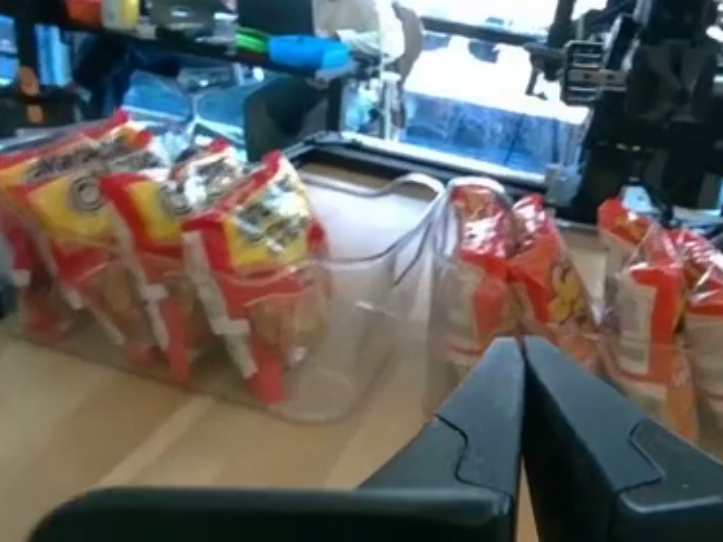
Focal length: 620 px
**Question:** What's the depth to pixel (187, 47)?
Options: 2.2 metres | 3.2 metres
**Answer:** 2.2 metres

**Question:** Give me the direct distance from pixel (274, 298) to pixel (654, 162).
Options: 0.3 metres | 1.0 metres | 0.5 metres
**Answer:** 0.5 metres

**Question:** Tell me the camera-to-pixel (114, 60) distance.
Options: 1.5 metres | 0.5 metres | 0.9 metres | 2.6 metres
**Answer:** 2.6 metres

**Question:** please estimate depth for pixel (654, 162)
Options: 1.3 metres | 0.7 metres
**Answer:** 0.7 metres

